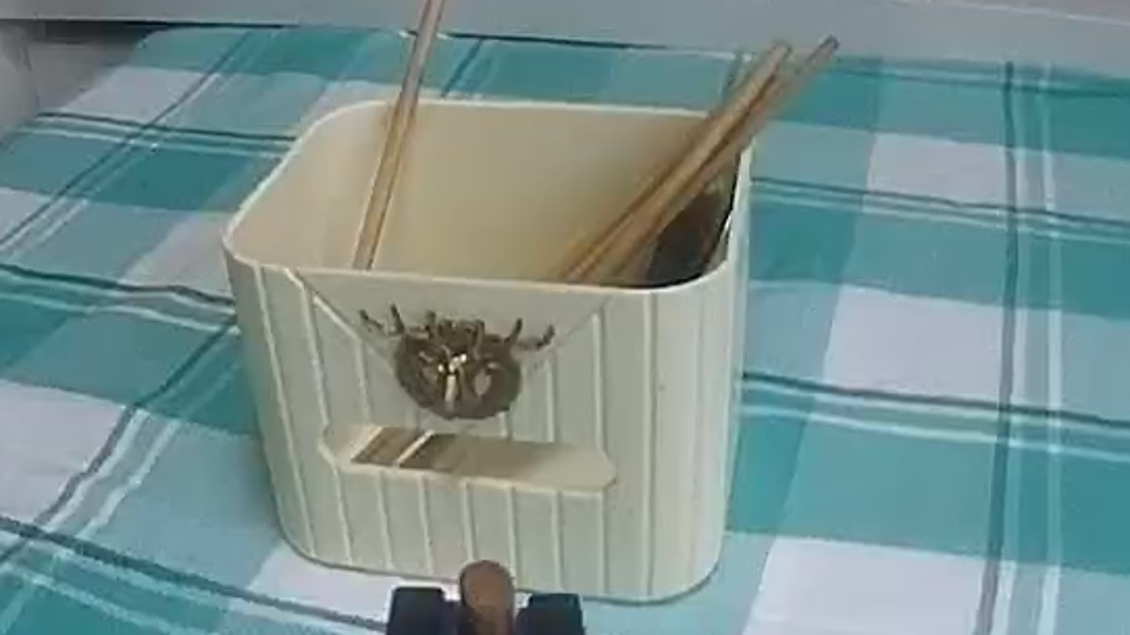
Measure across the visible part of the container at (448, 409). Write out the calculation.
Physical size ≈ 15.2 cm
Edge pixels: (240, 327), (740, 361)
Size in the image = √((740 − 240)² + (361 − 327)²) = 501 px
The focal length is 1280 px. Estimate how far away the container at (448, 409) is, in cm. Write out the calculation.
Distance from the camera = focal length × physical size / size in the image = 1280 × 15.2 / 501 = 38.8 cm
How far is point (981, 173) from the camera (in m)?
0.647
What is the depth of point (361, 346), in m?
0.383
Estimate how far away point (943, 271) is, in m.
0.570
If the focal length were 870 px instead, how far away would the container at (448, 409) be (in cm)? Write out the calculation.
Distance from the camera = focal length × physical size / size in the image = 870 × 15.2 / 501 = 26.4 cm
